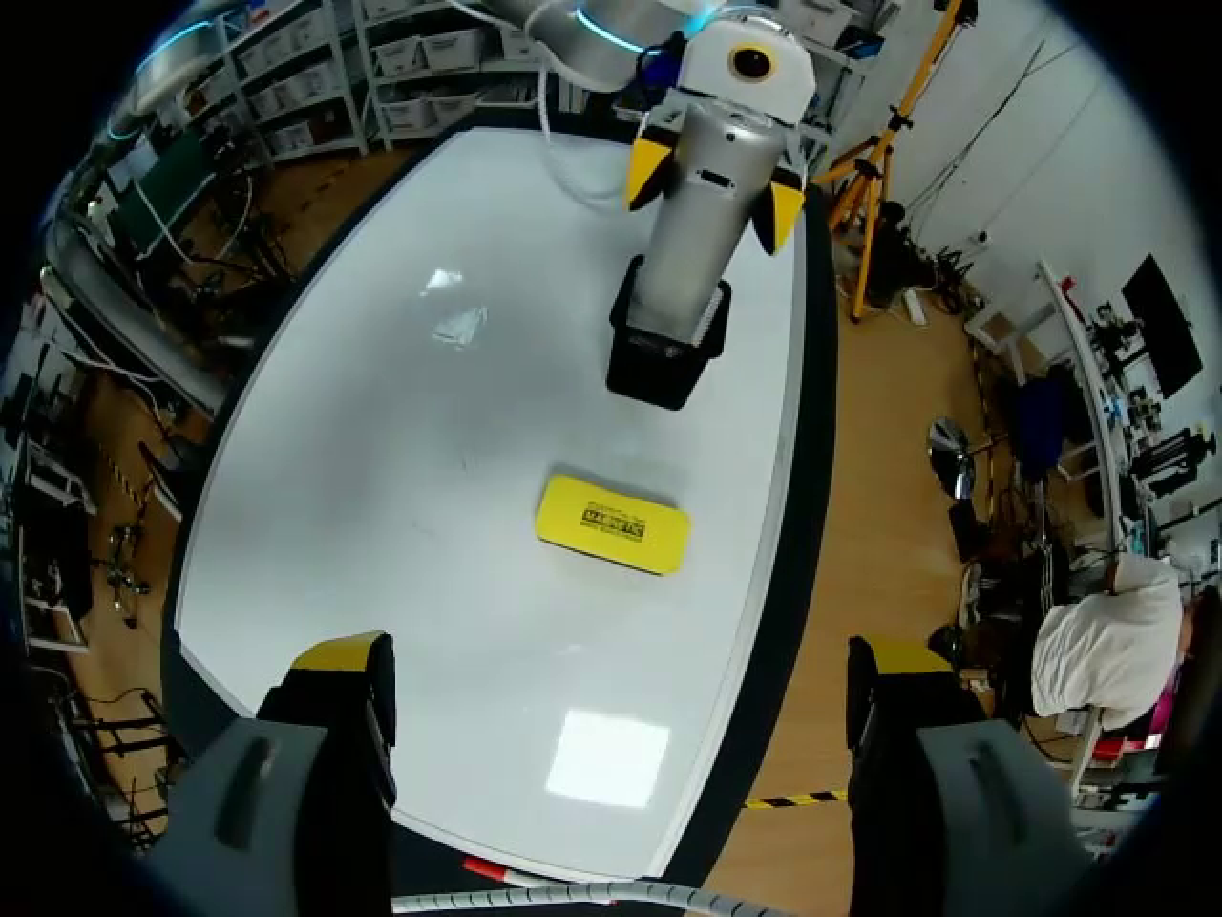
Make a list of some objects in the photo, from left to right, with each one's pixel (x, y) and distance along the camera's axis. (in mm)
white workbench: [386, 459], 309 mm
yellow magnetic whiteboard eraser: [575, 514], 287 mm

